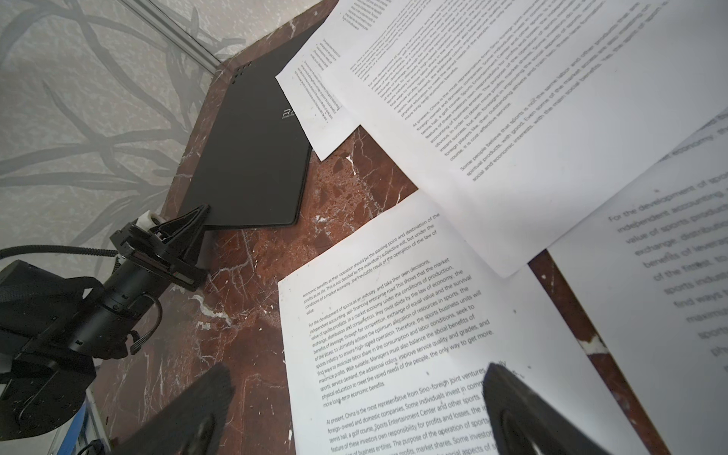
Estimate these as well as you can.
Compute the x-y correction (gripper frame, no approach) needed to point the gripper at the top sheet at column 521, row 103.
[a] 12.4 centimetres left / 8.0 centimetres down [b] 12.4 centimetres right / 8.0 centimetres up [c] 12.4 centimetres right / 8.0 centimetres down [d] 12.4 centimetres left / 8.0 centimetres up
[b] 12.4 centimetres right / 8.0 centimetres up
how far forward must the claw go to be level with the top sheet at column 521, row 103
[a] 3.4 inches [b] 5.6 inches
[b] 5.6 inches
